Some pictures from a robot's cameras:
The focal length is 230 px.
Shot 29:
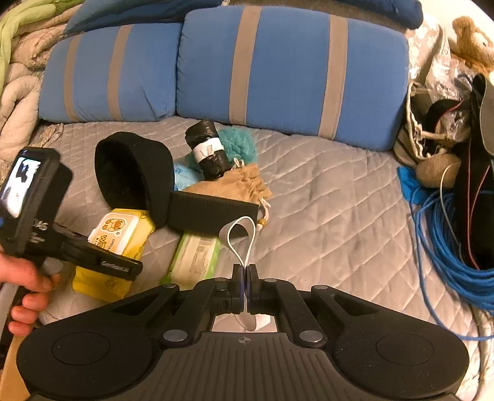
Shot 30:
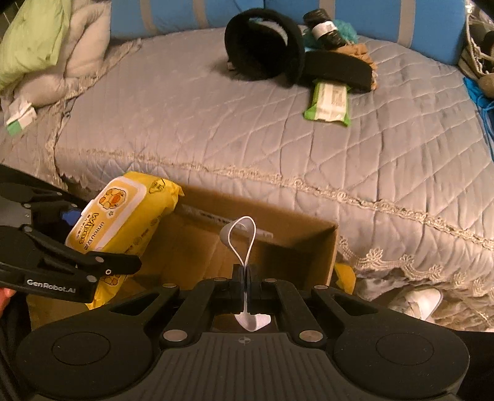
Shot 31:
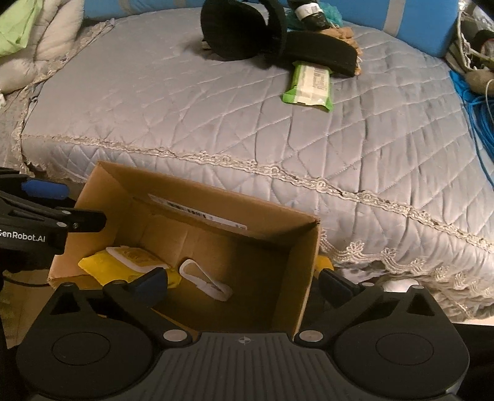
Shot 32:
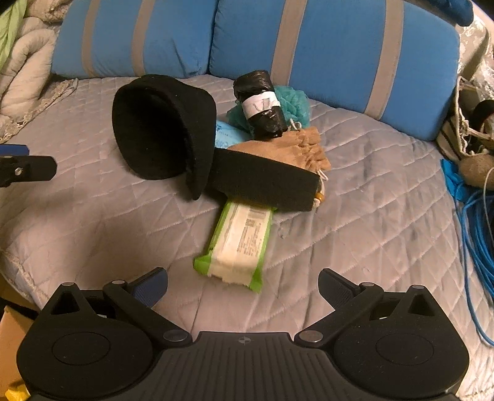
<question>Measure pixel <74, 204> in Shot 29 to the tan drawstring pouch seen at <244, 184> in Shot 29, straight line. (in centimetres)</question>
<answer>31.5 centimeters.</answer>
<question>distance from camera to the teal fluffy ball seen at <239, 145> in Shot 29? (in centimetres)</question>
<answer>34.2 centimeters.</answer>
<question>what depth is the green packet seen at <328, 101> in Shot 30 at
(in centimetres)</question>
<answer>27.0 centimeters.</answer>
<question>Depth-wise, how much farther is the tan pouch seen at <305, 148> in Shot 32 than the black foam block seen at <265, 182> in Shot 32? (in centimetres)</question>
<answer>4.7 centimeters.</answer>
